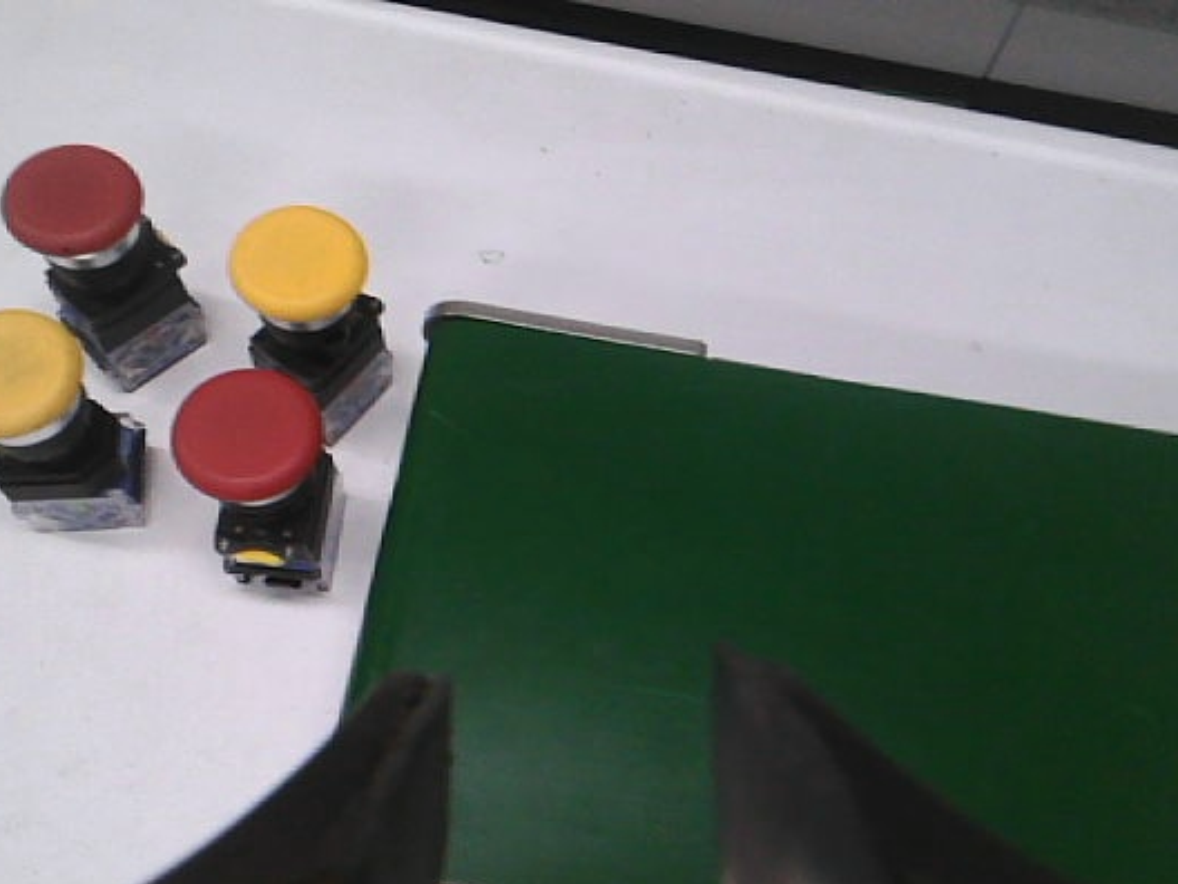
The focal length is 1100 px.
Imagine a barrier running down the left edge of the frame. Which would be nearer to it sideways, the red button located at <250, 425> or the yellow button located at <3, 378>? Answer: The yellow button
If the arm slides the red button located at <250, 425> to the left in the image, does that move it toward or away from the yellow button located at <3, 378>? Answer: Toward
